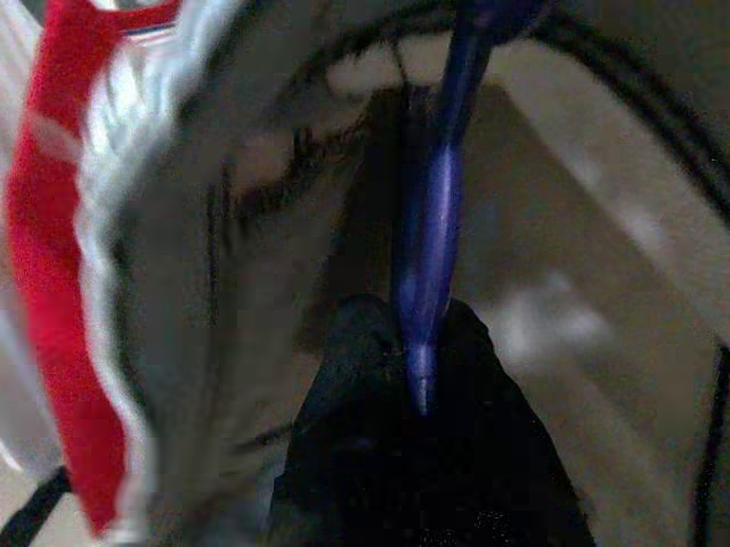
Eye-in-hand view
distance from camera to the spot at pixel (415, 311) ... 7 cm
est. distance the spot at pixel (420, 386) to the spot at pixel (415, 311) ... 1 cm
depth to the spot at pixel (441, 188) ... 7 cm
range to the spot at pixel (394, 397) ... 7 cm
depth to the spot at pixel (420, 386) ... 7 cm
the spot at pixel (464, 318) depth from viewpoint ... 8 cm
